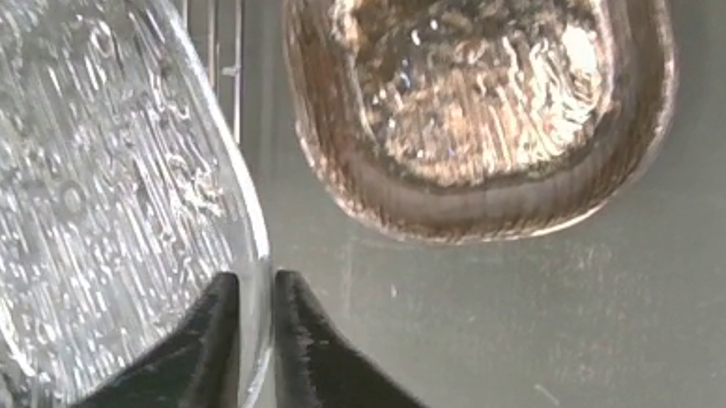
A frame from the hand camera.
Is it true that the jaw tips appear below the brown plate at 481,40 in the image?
Yes.
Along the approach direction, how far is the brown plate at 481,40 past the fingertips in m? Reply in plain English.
About 0.14 m, forward only.
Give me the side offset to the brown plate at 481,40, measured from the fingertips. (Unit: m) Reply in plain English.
Best guess: 0.08 m to the right.
